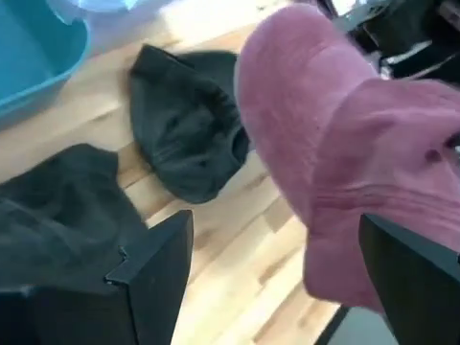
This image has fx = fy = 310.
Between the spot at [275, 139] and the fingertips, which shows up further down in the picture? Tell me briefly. In the picture, the fingertips appear further down.
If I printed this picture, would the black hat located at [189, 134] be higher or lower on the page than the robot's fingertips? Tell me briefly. In the picture, the black hat located at [189, 134] appears higher than the robot's fingertips.
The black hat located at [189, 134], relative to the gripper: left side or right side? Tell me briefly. Left, no doubt.
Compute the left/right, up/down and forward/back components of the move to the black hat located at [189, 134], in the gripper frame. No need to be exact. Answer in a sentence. Shift 103 mm left, 35 mm down and 310 mm forward.
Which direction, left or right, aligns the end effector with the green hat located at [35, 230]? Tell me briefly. left
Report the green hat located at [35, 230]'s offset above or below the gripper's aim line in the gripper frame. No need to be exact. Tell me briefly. 76 mm down in the wrist view.
